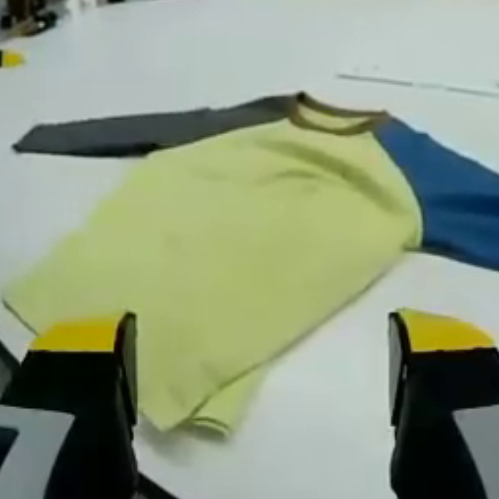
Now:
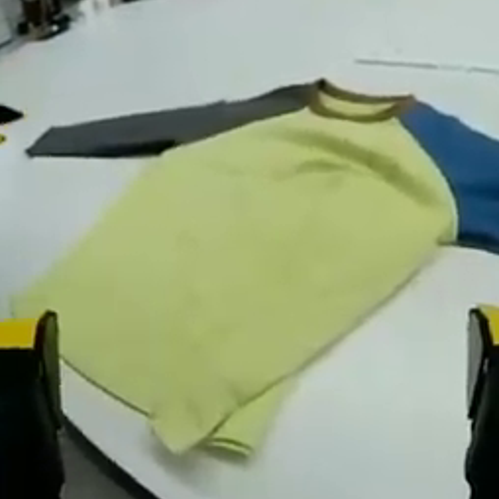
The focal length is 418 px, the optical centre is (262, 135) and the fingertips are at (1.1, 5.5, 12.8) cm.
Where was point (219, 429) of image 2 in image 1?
[200, 409]
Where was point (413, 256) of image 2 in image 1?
[380, 260]
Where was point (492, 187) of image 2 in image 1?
[456, 200]
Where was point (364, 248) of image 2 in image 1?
[335, 251]
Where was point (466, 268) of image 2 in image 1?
[424, 272]
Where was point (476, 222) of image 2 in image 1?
[440, 232]
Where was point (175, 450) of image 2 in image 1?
[161, 429]
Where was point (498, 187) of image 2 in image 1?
[462, 200]
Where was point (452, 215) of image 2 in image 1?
[418, 224]
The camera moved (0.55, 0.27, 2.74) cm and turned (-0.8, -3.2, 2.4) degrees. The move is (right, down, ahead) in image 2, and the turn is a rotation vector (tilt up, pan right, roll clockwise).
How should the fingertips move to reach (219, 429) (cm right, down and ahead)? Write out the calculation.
Match in image 1: (200, 409)
Lens distortion: too large to triangulate
Depth ≈ 19.3 cm
Right of the camera ≈ -2.4 cm
Down from the camera ≈ 16.7 cm
Offset = (right, down, depth) - fingertips = (-2.4, 16.7, 19.3) - (1.1, 5.5, 12.8) = (-3.5, 11.2, 6.5) cm
Between the fingers? no
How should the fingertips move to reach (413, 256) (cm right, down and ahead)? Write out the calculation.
Match in image 1: (380, 260)
Lens distortion: too large to triangulate
Depth ≈ 27.7 cm
Right of the camera ≈ 10.9 cm
Down from the camera ≈ 8.7 cm
Offset = (right, down, depth) - fingertips = (10.9, 8.7, 27.7) - (1.1, 5.5, 12.8) = (9.8, 3.2, 14.9) cm
Between the fingers? no
